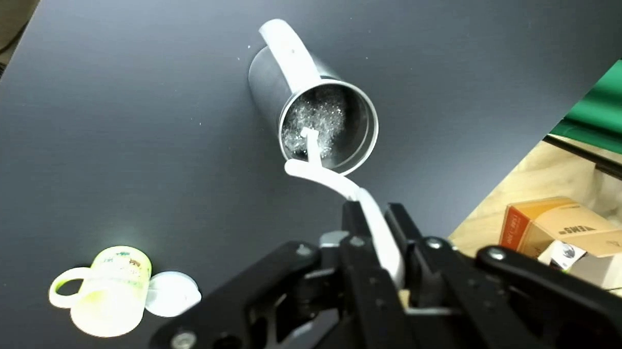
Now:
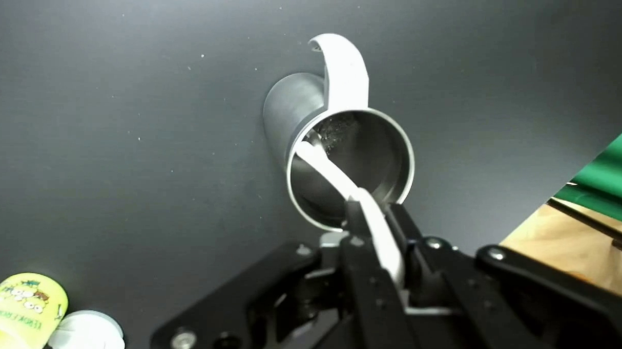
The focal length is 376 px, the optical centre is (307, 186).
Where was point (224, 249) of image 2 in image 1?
[276, 209]
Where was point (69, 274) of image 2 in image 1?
[146, 243]
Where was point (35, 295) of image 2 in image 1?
[130, 262]
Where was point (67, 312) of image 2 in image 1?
[152, 274]
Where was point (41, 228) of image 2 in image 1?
[125, 208]
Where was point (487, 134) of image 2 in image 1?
[491, 88]
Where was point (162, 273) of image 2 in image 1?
[227, 234]
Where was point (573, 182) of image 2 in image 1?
[562, 117]
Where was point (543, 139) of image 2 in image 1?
[539, 87]
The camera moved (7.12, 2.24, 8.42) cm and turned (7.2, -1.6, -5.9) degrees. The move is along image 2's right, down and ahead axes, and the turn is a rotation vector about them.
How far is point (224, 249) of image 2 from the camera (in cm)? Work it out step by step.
Match in image 1: (276, 209)
Lens distortion: small
With the camera's turn undone = (276, 209) rotated by (-7.2, 1.6, 5.9) degrees = (281, 254)
Shift in x = 281 - 224 = 57 px
Pixels from centre = 281 - 307 = -26 px
Depth = (focal length × move right - pixels from centre × move ahead) / shift = (376 × 7.12 - (-26) × 8.42) / 57 = (2677.12 - (-218.92)) / 57 = 2896.04 / 57 = 50.8 cm
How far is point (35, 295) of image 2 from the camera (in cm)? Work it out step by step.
Match in image 1: (130, 262)
Lens distortion: small
With the camera's turn undone = (130, 262) rotated by (-7.2, 1.6, 5.9) degrees = (128, 293)
Shift in x = 128 - 35 = 93 px
Pixels from centre = 128 - 307 = -179 px
Depth = (focal length × move right - pixels from centre × move ahead) / shift = (376 × 7.12 - (-179) × 8.42) / 93 = (2677.12 - (-1507.18)) / 93 = 4184.3 / 93 = 45.0 cm
